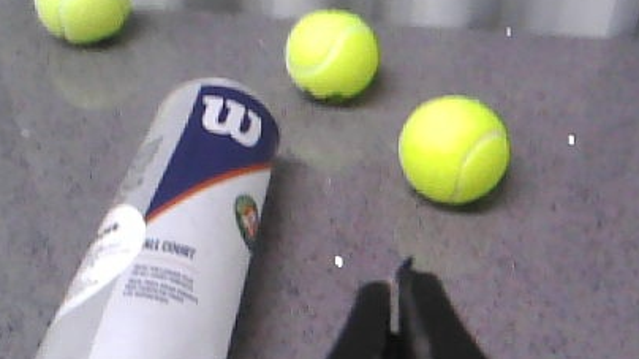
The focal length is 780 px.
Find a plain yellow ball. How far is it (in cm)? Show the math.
Position in the image: (451, 144)
Opposite edges: (399, 149), (508, 149)
Size in the image = 508 - 399 = 109 px
True size ≈ 6.6 cm
Depth = focal length · true size / size in the image = 780 · 6.6 / 109 = 47.2 cm
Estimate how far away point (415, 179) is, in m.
0.469
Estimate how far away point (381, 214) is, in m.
0.475
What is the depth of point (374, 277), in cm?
43.1
